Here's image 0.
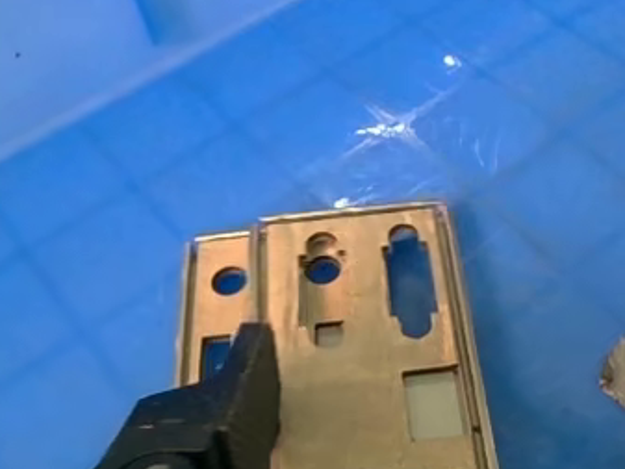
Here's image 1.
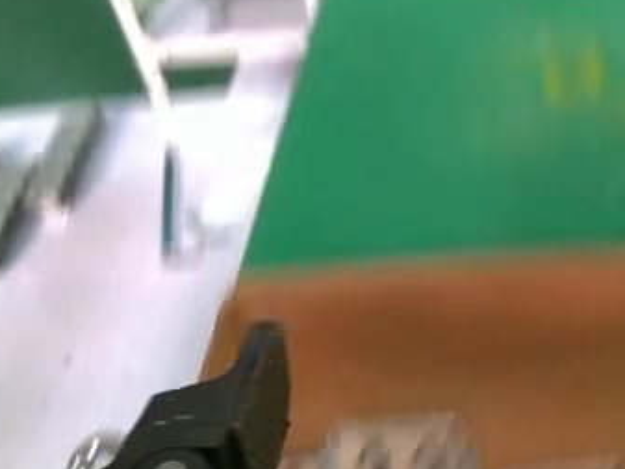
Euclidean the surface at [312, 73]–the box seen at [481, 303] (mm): 234
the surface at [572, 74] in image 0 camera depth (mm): 237
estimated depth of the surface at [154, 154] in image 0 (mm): 246
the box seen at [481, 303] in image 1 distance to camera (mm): 304
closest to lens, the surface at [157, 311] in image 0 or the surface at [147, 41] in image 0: surface at [157, 311] in image 0
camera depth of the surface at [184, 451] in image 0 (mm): 120
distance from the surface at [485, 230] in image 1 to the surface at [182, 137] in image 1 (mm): 377
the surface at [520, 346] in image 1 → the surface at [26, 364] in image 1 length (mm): 353
